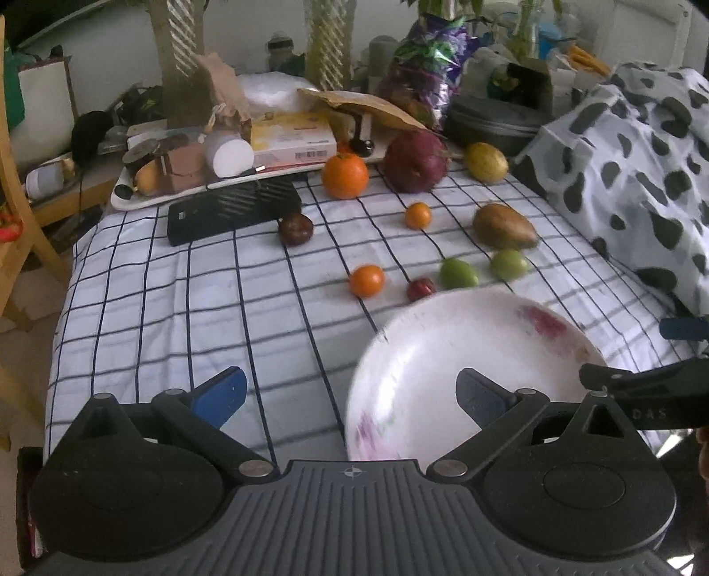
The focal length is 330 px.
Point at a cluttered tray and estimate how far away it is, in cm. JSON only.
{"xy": [133, 200], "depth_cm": 33.6}
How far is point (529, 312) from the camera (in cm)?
23.0
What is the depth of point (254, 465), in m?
0.061
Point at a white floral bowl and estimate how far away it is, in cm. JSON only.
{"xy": [448, 350], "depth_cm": 22.7}
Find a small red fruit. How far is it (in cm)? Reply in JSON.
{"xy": [421, 288], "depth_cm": 25.7}
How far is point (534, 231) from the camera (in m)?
0.306
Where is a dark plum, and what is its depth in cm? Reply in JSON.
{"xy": [296, 228], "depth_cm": 29.2}
